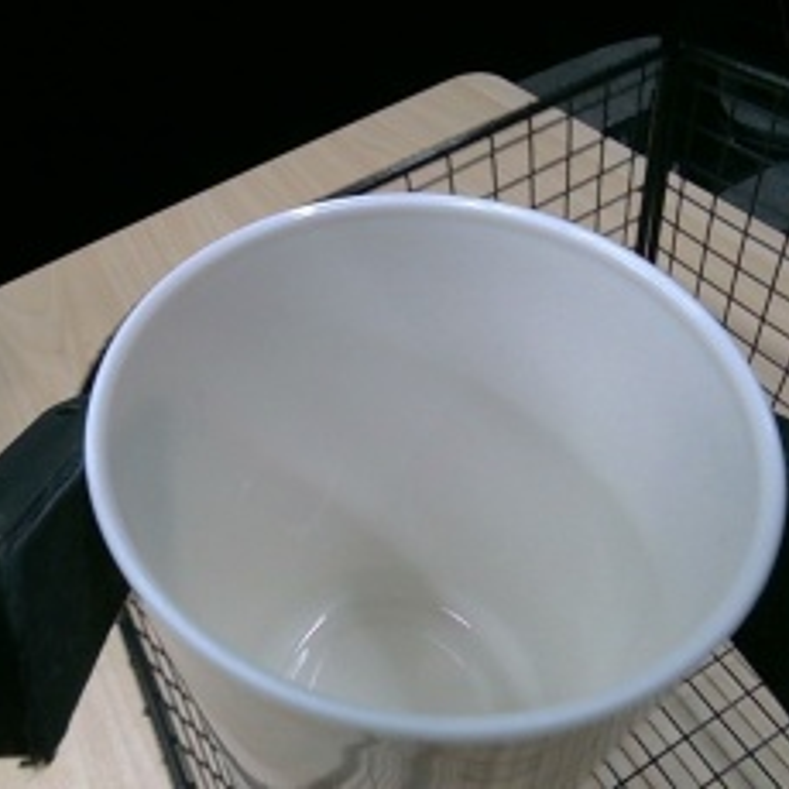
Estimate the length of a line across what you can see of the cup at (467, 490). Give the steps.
Actual size ≈ 5.9 cm
Edges: (90, 490), (783, 490)
Size in the image = 783 - 90 = 693 px
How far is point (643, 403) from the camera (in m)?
0.084
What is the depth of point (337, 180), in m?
0.484
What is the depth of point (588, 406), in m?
0.092
